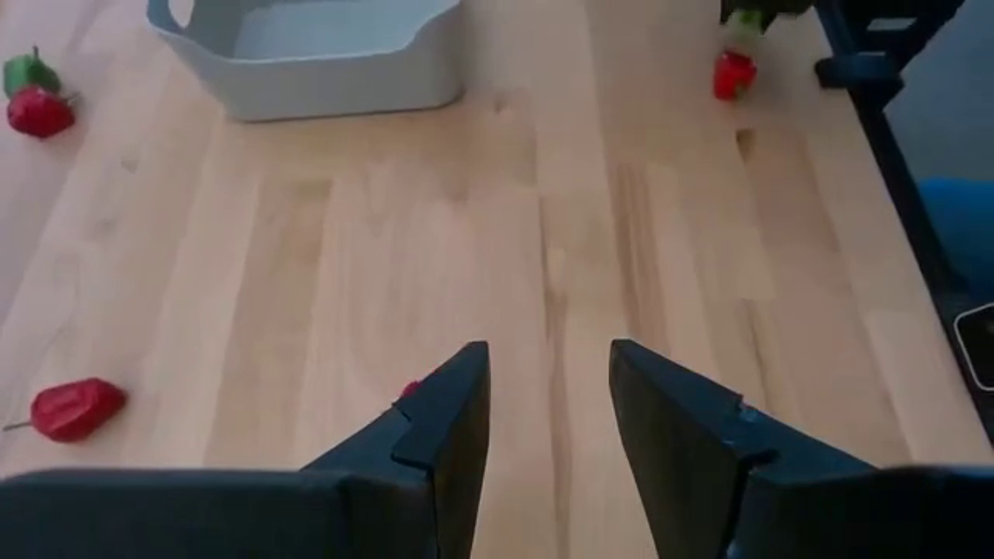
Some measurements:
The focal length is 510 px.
Question: How far vertically does the light grey rectangular basket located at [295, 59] sit from the gripper's forward line, in the gripper's own frame?
A. up: 8.1 cm
B. down: 8.1 cm
Answer: A. up: 8.1 cm

Question: Robot, how far forward along the tool axis is the red pepper located at [39, 111] from your fingertips?
A. 58.9 cm
B. 27.1 cm
Answer: B. 27.1 cm

Question: With 40 cm more along my pointing direction, would I still be short of the light grey rectangular basket?
A. Yes
B. No
Answer: B. No

Question: With depth held fixed, what translation aligns the gripper with the red pepper located at [39, 111]?
A. right: 33.3 cm, up: 5.1 cm
B. right: 33.3 cm, down: 5.1 cm
C. left: 33.3 cm, up: 5.1 cm
D. left: 33.3 cm, down: 5.1 cm
Answer: C. left: 33.3 cm, up: 5.1 cm

Question: Give the lateral move that would center the gripper on the light grey rectangular basket.
A. left: 13.9 cm
B. right: 13.9 cm
Answer: A. left: 13.9 cm

